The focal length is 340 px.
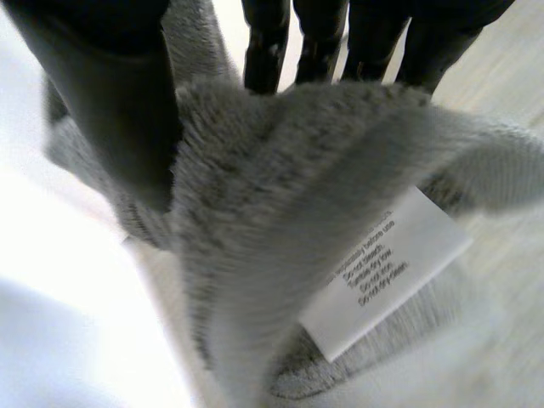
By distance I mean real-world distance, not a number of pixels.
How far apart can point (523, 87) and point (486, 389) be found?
552mm

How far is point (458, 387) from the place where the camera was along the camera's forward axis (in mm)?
462

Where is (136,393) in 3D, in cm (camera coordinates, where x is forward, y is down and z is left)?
(51.0, 29.6, 20.4)

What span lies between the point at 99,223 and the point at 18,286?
0.372 meters

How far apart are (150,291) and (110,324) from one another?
207 mm

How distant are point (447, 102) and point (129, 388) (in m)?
0.808

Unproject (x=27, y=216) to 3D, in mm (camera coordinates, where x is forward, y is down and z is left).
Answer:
(626, 29, 456)

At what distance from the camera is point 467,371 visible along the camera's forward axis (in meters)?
0.466

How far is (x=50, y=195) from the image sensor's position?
0.757 m

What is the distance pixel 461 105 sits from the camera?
697 mm

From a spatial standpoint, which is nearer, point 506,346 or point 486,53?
point 506,346

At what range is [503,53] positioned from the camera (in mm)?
707

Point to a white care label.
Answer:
(382,268)

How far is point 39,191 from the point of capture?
735 millimetres

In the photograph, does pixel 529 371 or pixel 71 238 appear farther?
pixel 71 238

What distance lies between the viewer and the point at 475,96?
27.04 inches

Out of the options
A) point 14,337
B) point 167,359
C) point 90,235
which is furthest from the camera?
point 90,235

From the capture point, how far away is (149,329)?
668 mm
